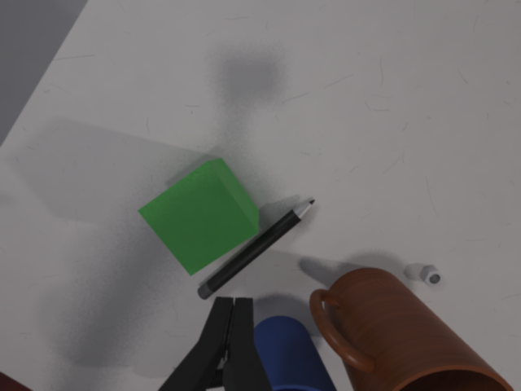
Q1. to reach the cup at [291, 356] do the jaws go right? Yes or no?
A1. Yes

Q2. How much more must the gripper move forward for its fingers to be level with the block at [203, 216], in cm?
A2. 3.2 centimeters

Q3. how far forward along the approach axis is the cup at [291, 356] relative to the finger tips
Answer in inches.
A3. 1.2 inches

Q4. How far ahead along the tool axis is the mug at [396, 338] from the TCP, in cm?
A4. 0.8 centimeters

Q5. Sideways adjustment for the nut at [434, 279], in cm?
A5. Right by 18.1 centimeters

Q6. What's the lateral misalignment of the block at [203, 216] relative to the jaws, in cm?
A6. Left by 2.4 centimeters

